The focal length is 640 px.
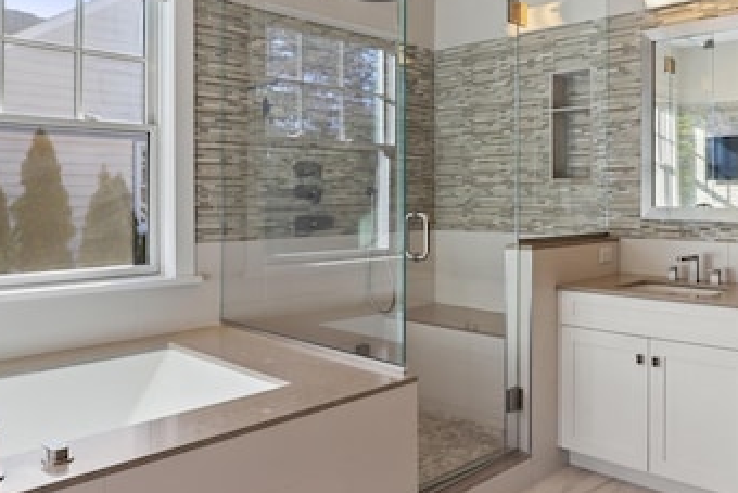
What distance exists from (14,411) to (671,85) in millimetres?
2952

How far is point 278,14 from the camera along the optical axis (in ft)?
9.58

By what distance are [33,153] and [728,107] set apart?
2935mm

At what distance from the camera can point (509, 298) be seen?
2835 mm

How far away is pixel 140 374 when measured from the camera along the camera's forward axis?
109 inches

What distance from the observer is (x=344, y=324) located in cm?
268

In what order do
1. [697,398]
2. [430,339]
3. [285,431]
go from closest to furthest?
1. [285,431]
2. [697,398]
3. [430,339]

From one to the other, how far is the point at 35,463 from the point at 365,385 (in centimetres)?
89

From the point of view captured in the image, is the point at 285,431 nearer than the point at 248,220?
Yes

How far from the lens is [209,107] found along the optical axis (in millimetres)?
3109

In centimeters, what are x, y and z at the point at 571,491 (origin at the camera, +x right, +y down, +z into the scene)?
(86, 102, 266)

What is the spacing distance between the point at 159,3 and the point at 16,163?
899mm

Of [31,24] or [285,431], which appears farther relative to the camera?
[31,24]

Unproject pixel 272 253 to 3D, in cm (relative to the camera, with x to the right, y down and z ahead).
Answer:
(-40, 2, 302)

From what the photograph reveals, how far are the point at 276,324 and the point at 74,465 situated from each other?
1.31 m

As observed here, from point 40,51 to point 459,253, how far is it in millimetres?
1902

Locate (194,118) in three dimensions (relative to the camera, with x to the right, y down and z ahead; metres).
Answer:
(-0.76, -0.59, 3.08)

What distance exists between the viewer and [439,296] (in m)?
2.98

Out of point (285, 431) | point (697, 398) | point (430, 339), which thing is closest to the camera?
point (285, 431)

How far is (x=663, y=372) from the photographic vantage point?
2446mm

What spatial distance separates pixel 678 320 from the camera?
2378 millimetres

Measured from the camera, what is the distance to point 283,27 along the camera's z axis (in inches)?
114

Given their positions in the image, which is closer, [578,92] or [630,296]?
[630,296]
